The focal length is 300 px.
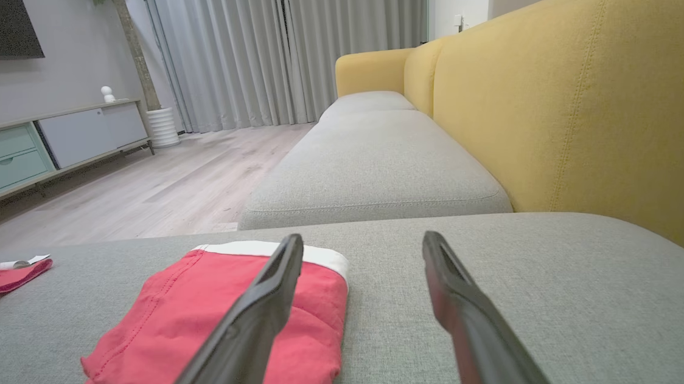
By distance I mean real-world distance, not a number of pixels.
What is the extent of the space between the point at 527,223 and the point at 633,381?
0.815 feet

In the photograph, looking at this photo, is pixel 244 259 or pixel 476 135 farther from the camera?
pixel 476 135

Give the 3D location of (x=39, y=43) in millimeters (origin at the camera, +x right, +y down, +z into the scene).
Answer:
(-2207, -1090, 2283)

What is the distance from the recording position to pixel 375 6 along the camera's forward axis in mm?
3246

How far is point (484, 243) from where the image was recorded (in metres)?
0.337

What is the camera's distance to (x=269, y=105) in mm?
3695

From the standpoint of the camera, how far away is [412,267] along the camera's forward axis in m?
0.300

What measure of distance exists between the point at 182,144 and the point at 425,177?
317.1 cm

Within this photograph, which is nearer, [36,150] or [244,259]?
[244,259]

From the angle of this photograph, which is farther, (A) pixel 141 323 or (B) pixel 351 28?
(B) pixel 351 28

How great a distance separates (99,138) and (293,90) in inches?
76.88

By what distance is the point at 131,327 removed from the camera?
215mm

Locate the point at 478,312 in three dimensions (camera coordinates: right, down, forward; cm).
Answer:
(3.3, 2.9, 6.8)

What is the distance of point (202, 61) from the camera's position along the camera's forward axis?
3.586m

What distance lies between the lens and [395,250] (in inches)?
13.32

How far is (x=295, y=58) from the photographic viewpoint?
11.465 feet

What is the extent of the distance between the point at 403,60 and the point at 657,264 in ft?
8.362

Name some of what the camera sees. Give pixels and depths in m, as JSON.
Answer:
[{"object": "yellow backrest", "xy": [577, 97], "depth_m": 0.448}, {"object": "low cabinet", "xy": [42, 146], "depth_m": 1.915}]
